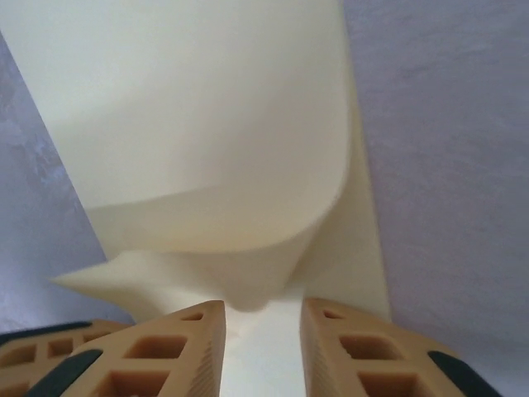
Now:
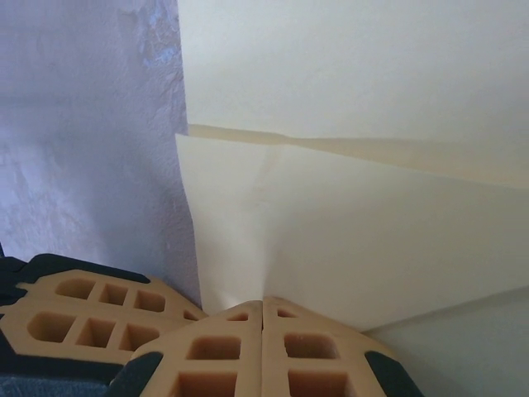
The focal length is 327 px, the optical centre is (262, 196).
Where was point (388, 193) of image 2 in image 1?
[229, 235]
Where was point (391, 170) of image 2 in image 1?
[225, 220]
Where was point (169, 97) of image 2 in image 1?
[70, 202]
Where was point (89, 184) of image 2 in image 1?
[23, 286]
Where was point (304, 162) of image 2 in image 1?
[176, 227]
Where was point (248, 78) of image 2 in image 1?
[121, 180]
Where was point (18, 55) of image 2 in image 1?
out of view
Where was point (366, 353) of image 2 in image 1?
on the gripper
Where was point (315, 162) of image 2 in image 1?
[183, 226]
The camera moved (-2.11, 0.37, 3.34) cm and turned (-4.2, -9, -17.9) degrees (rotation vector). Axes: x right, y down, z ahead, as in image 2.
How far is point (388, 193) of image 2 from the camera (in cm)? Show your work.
In image 1: (229, 235)
Lens distortion: small
Without the rotation = (229, 235) rotated by (4.2, 9, 17.9) degrees = (273, 207)
Parallax in x = 273 - 388 = -115 px
Pixels from centre = 273 - 262 = 11 px
Depth = (focal length * move right - pixels from centre * move ahead) / parallax = (327 * (-2.11) - 11 * 3.34) / (-115) = (-689.97 - 36.74) / (-115) = -726.71 / (-115) = 6.3 cm
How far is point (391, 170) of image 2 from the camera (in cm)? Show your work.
In image 1: (225, 220)
Lens distortion: small
Without the rotation = (225, 220) rotated by (4.2, 9, 17.9) degrees = (274, 192)
Parallax in x = 274 - 391 = -117 px
Pixels from centre = 274 - 262 = 12 px
Depth = (focal length * move right - pixels from centre * move ahead) / parallax = (327 * (-2.11) - 12 * 3.34) / (-117) = (-689.97 - 40.08) / (-117) = -730.05 / (-117) = 6.2 cm
